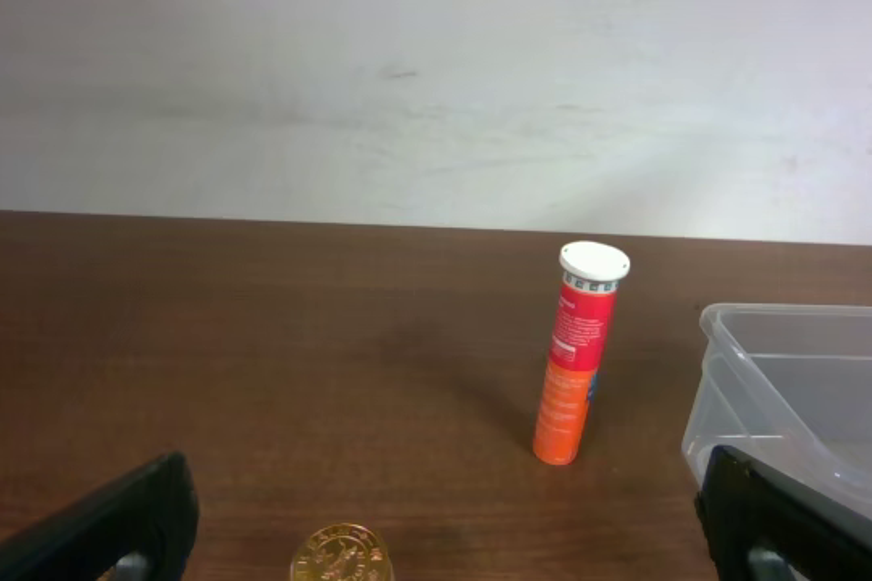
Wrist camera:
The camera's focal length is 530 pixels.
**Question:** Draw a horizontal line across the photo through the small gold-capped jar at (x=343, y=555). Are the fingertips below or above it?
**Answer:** Above.

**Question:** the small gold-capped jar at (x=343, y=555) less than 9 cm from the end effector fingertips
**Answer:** Nope.

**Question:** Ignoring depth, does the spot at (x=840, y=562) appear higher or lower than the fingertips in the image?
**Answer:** Lower.

